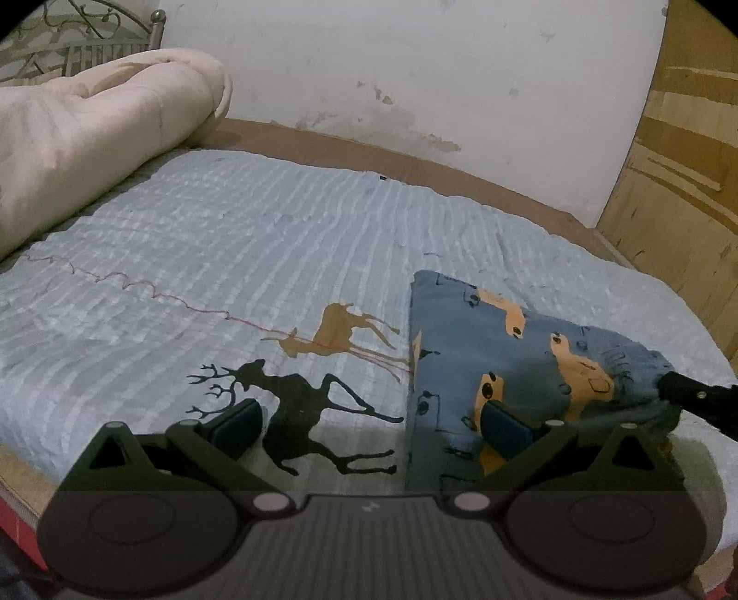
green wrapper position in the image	not visible
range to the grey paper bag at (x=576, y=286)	can't see any grey paper bag
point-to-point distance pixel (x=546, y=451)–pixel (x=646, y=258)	128 cm
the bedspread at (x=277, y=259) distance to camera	29 cm
